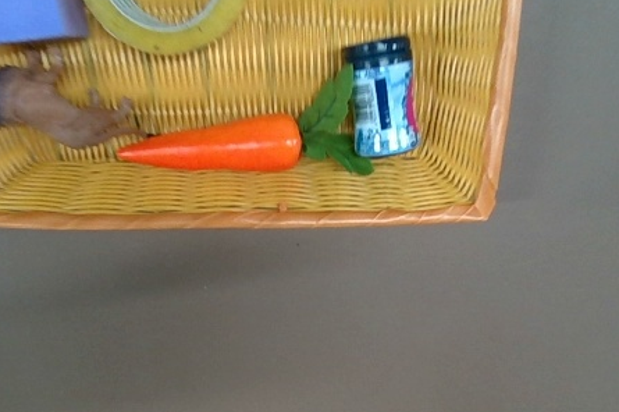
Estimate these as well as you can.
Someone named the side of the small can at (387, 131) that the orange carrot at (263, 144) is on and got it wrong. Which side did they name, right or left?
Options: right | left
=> right
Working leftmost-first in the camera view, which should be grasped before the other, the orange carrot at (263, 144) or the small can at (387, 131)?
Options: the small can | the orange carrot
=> the orange carrot
